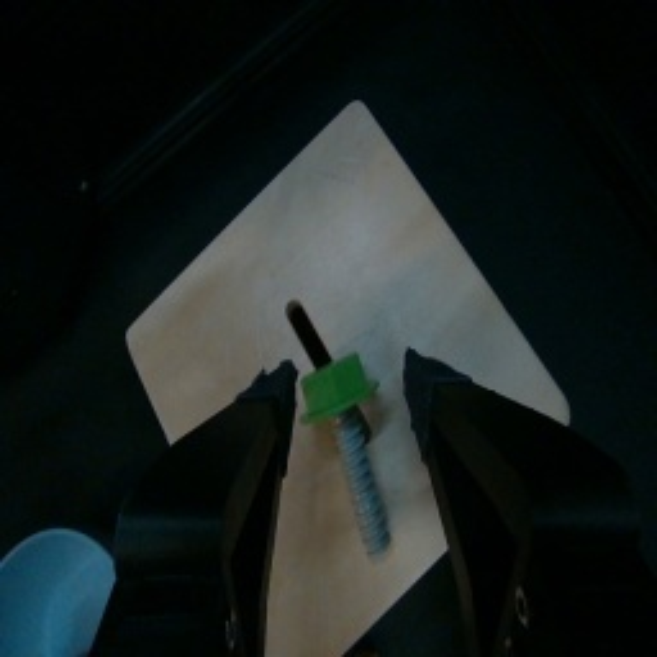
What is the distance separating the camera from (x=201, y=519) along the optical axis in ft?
0.233

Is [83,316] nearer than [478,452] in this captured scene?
No

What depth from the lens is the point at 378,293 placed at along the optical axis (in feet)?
0.860

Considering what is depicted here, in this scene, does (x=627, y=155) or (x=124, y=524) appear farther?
(x=627, y=155)

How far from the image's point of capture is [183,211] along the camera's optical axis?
33.1cm

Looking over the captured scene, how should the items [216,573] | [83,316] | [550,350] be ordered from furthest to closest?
[83,316]
[550,350]
[216,573]

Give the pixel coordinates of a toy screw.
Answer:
[358,450]

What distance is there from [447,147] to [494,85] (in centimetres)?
5.3

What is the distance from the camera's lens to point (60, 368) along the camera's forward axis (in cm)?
32.0

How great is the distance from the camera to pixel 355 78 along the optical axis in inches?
13.05

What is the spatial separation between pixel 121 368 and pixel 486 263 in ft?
0.919

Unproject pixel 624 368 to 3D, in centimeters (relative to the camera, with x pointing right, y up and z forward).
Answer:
(19.0, -2.0, 25.7)

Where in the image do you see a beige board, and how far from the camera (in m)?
(386, 232), 0.271 m

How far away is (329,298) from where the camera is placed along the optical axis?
10.48 inches

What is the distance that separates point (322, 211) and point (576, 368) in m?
0.186

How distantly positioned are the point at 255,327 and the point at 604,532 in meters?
0.224

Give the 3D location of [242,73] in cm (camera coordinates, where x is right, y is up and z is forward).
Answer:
(-7.6, 16.4, 34.7)

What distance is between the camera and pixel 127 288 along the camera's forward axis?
32.5cm

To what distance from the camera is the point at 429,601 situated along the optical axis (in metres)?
0.249
